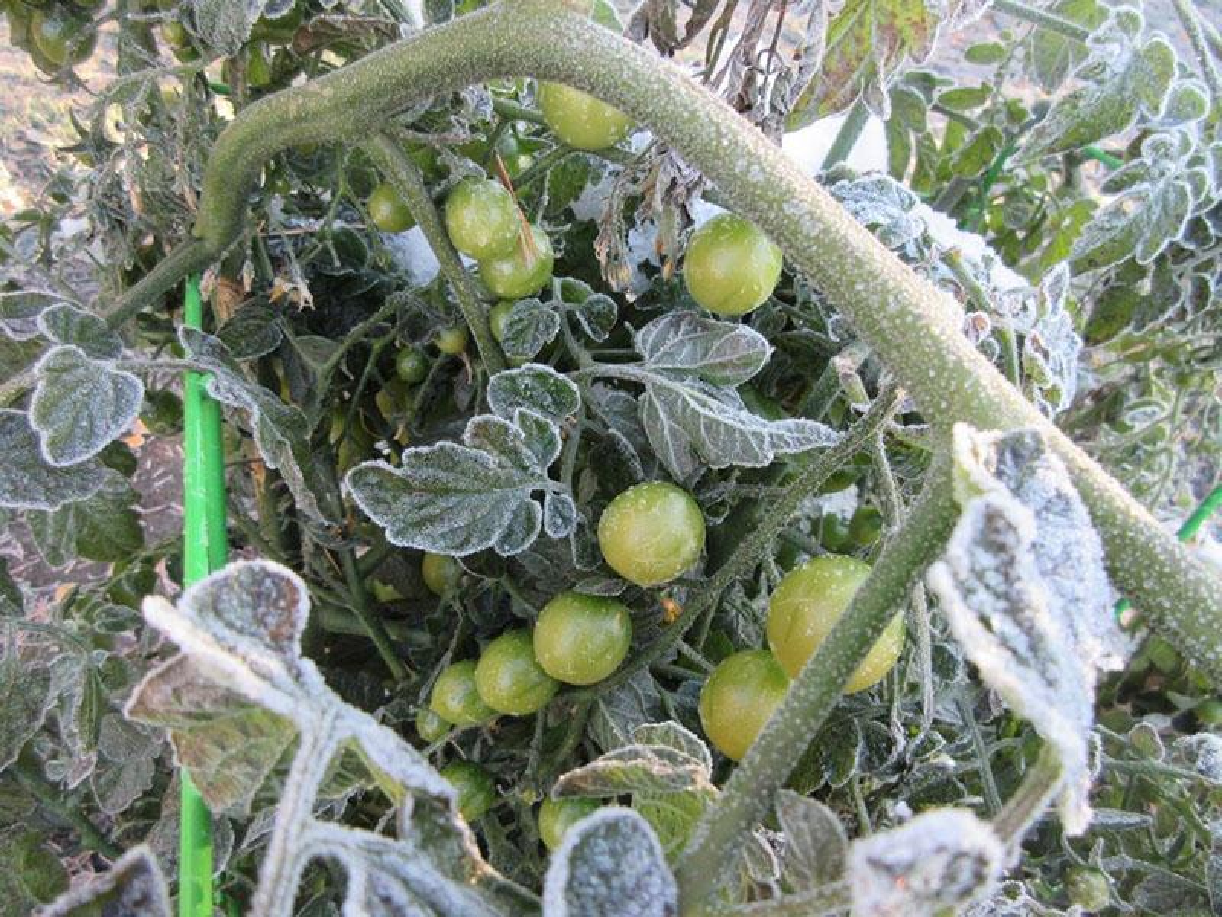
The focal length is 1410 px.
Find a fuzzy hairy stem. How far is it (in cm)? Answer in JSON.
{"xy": [817, 690], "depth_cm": 21.6}
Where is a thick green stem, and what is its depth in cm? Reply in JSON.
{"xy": [439, 243], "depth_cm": 36.3}
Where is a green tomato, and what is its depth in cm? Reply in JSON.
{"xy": [819, 615], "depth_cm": 30.5}
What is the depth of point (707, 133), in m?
0.253
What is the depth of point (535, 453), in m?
0.341
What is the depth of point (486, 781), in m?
0.382
